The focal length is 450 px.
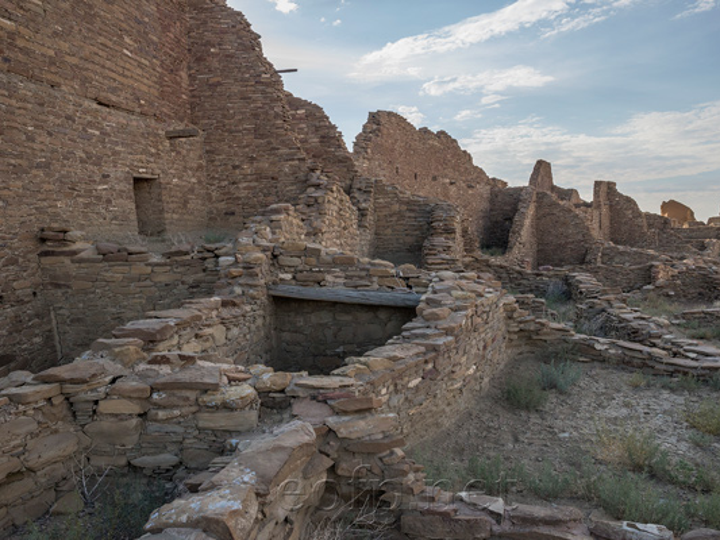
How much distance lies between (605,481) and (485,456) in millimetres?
1093

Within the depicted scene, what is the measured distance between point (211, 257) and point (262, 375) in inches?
139

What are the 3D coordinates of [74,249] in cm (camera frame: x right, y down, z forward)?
(-419, -31, 657)

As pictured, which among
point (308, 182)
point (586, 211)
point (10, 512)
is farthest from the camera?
point (586, 211)

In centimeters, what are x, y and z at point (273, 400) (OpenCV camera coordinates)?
(-66, 99, 339)

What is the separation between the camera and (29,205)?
6483mm

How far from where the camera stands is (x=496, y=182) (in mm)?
21298

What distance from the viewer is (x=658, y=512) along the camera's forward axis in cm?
306

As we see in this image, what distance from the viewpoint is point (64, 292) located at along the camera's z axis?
6582 millimetres

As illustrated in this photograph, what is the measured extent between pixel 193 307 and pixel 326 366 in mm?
2153

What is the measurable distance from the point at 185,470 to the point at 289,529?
0.98m

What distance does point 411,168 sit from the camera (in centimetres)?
1579

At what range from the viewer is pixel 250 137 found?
1010 cm

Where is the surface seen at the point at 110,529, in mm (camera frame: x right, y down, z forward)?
(-1410, 1467, 2522)

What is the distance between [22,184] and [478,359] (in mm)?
6817

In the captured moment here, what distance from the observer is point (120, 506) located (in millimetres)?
2714

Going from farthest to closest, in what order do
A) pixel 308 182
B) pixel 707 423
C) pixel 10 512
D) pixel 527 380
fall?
pixel 308 182
pixel 527 380
pixel 707 423
pixel 10 512

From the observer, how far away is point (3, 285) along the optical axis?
605cm

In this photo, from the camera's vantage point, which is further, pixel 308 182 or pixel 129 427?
pixel 308 182

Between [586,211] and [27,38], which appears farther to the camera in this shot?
[586,211]

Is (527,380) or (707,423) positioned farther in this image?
(527,380)

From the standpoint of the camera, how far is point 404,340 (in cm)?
474

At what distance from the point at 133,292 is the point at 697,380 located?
7973mm
